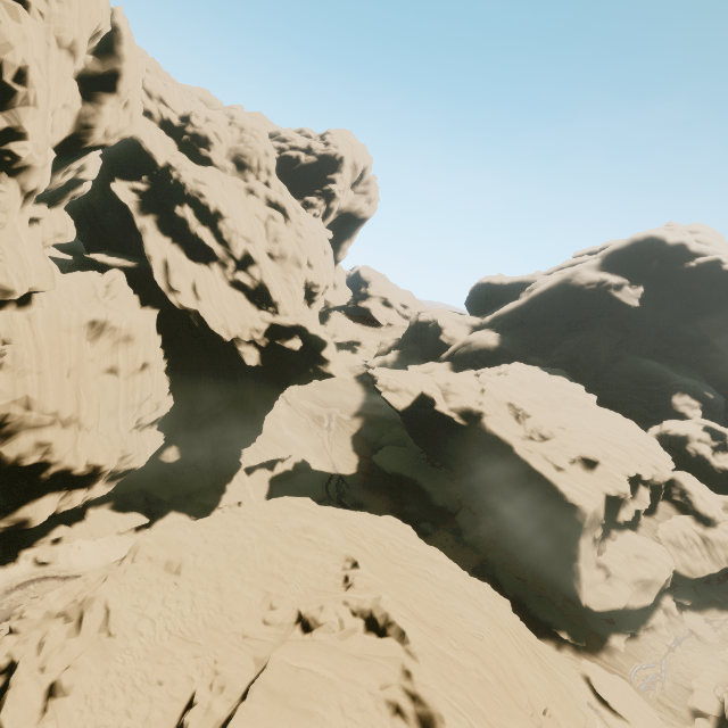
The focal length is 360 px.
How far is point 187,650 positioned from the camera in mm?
15797

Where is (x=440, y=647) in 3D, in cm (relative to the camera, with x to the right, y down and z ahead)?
(307, 1135, 1455)

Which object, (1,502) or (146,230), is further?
(146,230)

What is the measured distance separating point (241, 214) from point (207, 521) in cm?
3427

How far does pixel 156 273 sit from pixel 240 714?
35772mm

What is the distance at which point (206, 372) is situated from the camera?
38312mm

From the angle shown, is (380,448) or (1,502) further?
(380,448)

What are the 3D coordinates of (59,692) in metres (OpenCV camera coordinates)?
(-11.85, 12.78, 14.18)

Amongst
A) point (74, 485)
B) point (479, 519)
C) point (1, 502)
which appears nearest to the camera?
point (1, 502)

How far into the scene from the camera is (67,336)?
76.7 feet

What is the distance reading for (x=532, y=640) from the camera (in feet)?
81.7

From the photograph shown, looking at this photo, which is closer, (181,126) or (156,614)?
(156,614)

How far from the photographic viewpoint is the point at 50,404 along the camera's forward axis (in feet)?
72.6

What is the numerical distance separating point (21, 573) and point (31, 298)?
1842 cm

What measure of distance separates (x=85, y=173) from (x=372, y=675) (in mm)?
43003

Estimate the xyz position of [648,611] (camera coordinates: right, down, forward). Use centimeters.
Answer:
(2627, 2281, 3356)

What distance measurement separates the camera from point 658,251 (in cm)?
7094

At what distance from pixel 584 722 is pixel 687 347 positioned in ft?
213

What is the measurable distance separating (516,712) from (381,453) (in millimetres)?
42228

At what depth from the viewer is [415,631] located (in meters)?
14.7

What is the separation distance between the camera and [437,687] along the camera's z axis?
40.5 feet

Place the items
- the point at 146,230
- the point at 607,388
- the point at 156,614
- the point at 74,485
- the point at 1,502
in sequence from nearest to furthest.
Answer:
the point at 156,614 → the point at 1,502 → the point at 74,485 → the point at 146,230 → the point at 607,388

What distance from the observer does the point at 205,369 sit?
3838cm
